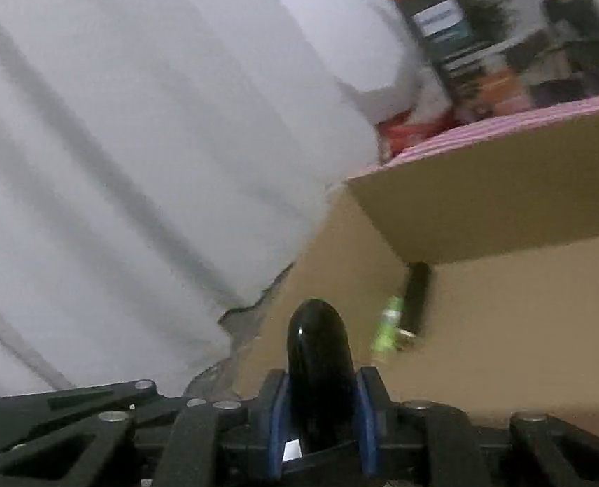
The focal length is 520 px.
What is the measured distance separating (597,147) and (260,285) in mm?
1235

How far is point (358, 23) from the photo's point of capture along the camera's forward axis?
1565mm

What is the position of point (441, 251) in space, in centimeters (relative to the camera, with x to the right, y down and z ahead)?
(11.9, 0.6, 42.7)

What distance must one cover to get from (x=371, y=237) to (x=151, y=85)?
1043 mm

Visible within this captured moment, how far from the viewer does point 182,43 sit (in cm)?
133.9

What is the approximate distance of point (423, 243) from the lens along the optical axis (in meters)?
0.428

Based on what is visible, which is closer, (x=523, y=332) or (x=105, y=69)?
(x=523, y=332)

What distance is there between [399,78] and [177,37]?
761mm

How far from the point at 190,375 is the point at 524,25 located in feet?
3.896

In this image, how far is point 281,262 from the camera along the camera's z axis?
151.6 centimetres

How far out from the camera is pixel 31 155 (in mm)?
1063

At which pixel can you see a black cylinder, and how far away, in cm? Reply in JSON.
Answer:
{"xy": [414, 298], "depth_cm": 41.3}

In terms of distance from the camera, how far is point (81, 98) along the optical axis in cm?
114.1

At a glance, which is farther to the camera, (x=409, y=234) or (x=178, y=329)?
(x=178, y=329)

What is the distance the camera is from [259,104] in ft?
4.934

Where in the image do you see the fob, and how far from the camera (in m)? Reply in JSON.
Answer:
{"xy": [320, 361], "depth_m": 0.130}

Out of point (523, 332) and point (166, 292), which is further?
point (166, 292)

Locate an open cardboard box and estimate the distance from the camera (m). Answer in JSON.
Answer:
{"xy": [523, 214], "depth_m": 0.367}

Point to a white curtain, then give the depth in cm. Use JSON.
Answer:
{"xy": [47, 130], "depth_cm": 109.2}

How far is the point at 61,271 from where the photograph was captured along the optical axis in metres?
1.103

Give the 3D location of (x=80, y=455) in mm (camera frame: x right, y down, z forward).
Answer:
(-38, 36, 79)
